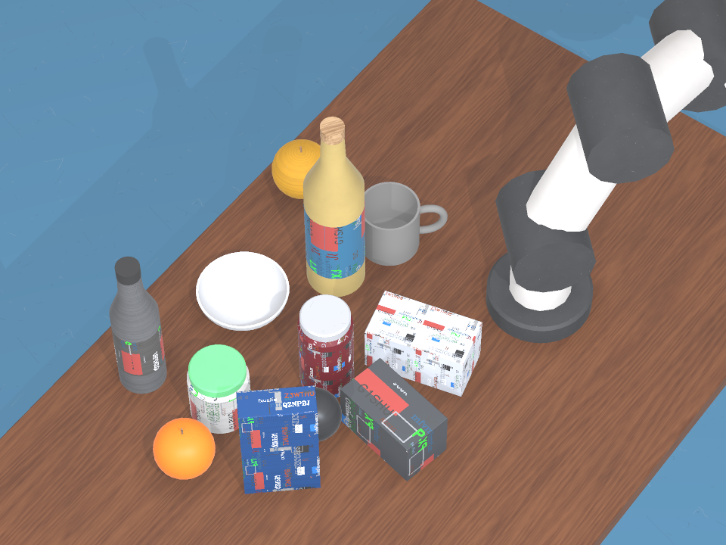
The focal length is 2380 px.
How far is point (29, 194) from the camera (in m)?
4.095
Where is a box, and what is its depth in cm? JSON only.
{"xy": [423, 342], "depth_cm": 293.9}
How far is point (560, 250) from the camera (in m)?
2.884
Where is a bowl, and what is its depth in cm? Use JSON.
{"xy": [242, 291], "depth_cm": 307.2}
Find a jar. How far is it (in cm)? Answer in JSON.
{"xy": [326, 344], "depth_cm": 287.7}
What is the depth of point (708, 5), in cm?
292.2
